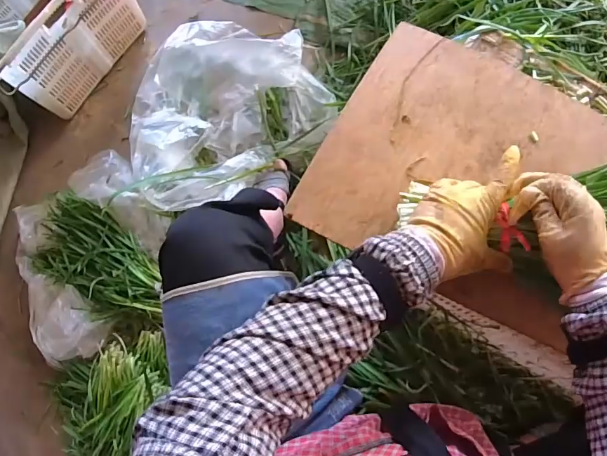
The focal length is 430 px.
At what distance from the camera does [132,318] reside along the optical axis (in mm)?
933

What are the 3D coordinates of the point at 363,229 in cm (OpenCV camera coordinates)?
(7.1, 0.2, 51.5)

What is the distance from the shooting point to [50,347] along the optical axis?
0.93m

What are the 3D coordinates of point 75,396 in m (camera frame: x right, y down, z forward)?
(-0.652, 0.441, 1.004)

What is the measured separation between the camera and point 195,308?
1.431 feet

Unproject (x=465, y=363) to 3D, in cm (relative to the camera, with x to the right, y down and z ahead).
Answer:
(28.9, 24.8, 71.7)

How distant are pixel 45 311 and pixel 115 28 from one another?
2.646 ft

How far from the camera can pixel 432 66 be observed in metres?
0.56

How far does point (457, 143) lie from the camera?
1.694 ft

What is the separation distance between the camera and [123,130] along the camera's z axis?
1130 mm

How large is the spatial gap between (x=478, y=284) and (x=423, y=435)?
0.644ft

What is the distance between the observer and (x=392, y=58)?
57.3cm

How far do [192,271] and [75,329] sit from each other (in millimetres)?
679

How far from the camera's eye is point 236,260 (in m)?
0.46

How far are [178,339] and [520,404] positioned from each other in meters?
0.68

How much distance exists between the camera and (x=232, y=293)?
0.45m

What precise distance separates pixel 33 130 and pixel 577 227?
151.8 cm
